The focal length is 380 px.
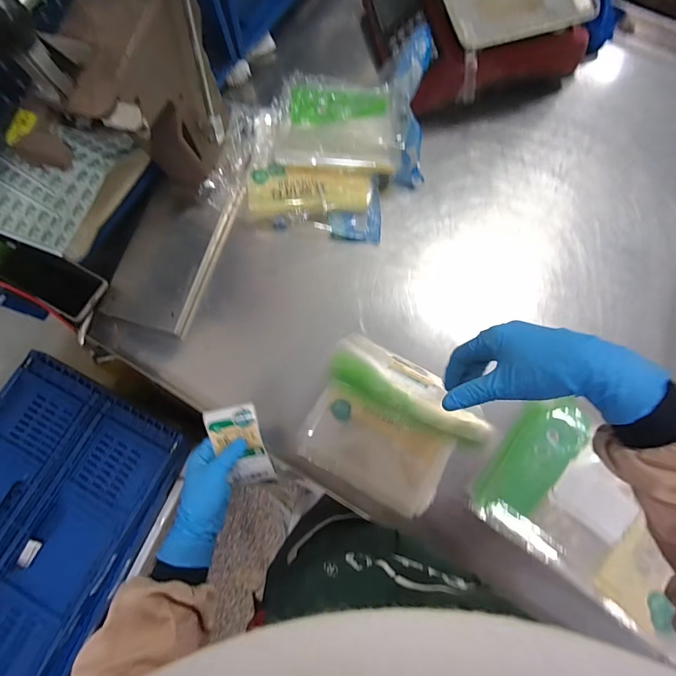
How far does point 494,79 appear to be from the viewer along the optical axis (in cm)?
66.2

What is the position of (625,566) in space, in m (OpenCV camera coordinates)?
(0.388, 0.308, 0.510)

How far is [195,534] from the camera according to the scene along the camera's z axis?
42.9 cm

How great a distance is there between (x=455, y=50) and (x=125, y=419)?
0.93 meters

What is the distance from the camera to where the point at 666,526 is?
0.970 ft

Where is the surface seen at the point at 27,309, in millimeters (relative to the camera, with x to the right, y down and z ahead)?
(-471, -44, 572)

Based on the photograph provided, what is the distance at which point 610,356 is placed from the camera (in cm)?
30.2

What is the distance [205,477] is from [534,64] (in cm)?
85.4

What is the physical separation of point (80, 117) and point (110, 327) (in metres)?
0.36

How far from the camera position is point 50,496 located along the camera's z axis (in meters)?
0.76

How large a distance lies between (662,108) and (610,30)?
0.19 meters

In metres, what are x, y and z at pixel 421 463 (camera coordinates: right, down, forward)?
(0.126, 0.190, 0.570)

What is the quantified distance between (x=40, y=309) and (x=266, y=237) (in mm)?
376

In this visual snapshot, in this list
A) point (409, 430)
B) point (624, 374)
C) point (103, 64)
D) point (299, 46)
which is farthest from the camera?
point (299, 46)

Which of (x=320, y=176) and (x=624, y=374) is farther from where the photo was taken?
(x=320, y=176)

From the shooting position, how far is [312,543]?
503 mm

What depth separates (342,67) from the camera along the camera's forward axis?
95.2cm

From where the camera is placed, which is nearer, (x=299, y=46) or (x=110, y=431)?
(x=110, y=431)

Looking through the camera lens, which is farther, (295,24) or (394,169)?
(295,24)

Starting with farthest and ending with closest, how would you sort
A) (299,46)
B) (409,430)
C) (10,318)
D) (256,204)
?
(299,46) → (10,318) → (256,204) → (409,430)

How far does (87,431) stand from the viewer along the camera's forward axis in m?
0.79

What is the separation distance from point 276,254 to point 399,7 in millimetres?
520

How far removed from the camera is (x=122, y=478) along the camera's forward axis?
775mm
